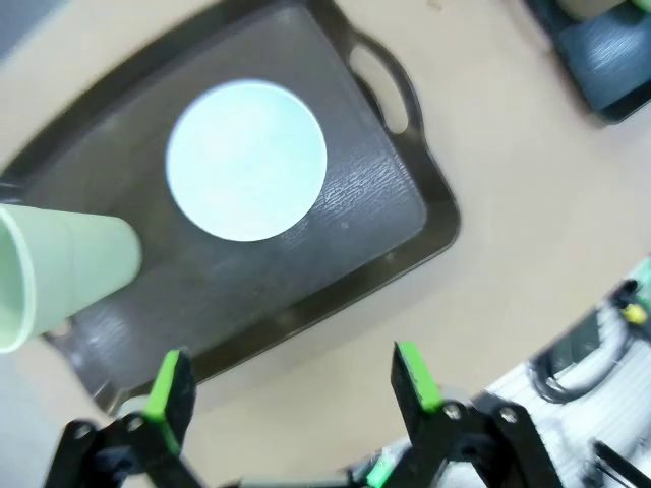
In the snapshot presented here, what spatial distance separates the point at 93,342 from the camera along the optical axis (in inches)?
12.52

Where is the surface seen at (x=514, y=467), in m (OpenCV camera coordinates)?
(0.051, 0.056, 0.075)

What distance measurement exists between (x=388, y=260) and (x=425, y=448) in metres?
0.244

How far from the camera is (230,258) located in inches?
12.59

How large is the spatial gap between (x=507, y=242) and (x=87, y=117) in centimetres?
45.0

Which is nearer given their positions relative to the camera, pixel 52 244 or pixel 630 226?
pixel 52 244

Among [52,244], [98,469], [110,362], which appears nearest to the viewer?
[98,469]

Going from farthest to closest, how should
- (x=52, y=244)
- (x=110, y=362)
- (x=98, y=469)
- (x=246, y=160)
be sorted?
1. (x=110, y=362)
2. (x=246, y=160)
3. (x=52, y=244)
4. (x=98, y=469)

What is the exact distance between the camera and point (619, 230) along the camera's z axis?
1.056 feet

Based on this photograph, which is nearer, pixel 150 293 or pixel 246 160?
pixel 246 160

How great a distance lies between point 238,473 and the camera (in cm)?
32.4

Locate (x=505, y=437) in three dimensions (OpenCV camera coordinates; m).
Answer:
(0.051, 0.051, 0.083)

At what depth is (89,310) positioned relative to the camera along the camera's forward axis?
1.047ft

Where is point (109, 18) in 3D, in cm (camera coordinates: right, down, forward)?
(-24.8, -27.7, 32.5)

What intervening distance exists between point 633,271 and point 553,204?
14.9 cm

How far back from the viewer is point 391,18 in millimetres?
325

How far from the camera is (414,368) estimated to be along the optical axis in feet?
0.395

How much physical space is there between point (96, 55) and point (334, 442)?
1.614ft

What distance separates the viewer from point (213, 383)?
321 millimetres

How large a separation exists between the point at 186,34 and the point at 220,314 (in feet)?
0.948

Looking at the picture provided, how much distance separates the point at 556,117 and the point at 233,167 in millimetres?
338

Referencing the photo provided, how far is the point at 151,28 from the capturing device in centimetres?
32.7

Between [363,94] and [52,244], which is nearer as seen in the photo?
[52,244]
